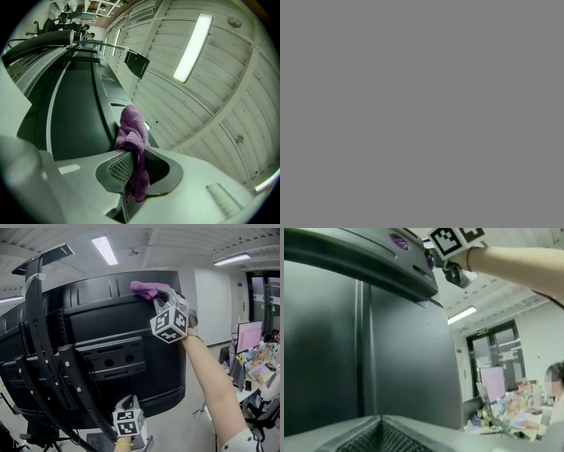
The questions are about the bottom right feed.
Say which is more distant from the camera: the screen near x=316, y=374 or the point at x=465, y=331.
The point at x=465, y=331 is further away.
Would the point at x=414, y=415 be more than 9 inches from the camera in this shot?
Nope
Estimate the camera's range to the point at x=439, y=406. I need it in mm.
Its depth is about 218 millimeters.
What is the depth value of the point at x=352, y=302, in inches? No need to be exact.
Around 6 inches.
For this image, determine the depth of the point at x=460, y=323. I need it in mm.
Roughly 4298 millimeters from the viewpoint.
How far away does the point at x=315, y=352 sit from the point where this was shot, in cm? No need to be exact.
9 centimeters from the camera.
